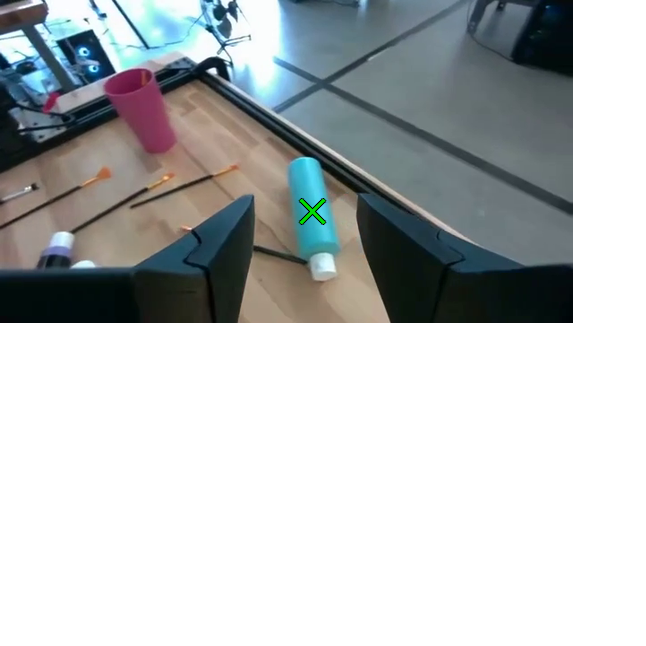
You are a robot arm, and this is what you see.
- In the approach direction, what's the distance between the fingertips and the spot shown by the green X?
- 21.3 centimeters.
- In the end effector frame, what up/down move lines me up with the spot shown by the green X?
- Down: 12.8 centimeters.
